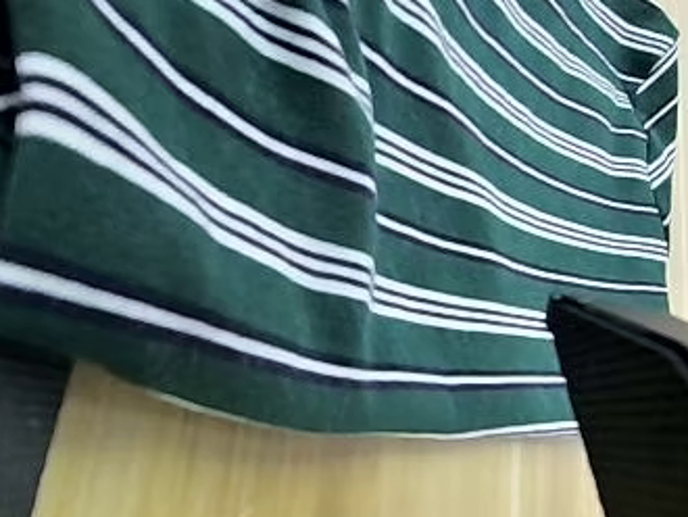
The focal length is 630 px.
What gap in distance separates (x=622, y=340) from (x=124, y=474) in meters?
0.08

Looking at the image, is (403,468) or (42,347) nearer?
(42,347)

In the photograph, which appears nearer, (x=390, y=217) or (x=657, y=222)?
(x=390, y=217)

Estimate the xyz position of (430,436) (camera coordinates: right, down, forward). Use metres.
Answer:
(0.024, 0.051, 0.187)

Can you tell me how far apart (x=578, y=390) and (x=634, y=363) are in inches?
0.68

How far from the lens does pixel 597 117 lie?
32.0 centimetres

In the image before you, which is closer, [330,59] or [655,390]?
[655,390]

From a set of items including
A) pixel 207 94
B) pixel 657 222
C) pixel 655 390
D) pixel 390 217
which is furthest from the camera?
pixel 657 222

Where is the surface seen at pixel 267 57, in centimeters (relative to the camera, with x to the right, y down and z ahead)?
(-1.6, -4.2, 13.0)

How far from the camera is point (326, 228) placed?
0.14m

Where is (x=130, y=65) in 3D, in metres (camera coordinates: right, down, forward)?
(-0.037, -0.034, 0.106)

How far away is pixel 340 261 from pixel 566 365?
5.4 centimetres

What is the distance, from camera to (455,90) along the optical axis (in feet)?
0.69

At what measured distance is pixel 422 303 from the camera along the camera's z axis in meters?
0.18

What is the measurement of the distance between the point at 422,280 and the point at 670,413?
0.11 m

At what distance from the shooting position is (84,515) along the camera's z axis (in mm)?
104

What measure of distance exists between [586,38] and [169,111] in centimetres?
26.3

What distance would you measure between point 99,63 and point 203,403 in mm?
59

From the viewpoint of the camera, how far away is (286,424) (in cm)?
12.7

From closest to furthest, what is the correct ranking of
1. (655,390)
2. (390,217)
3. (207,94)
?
1. (655,390)
2. (207,94)
3. (390,217)

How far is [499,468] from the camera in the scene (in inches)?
8.71

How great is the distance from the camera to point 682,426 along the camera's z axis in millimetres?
71

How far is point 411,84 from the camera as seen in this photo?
191 millimetres
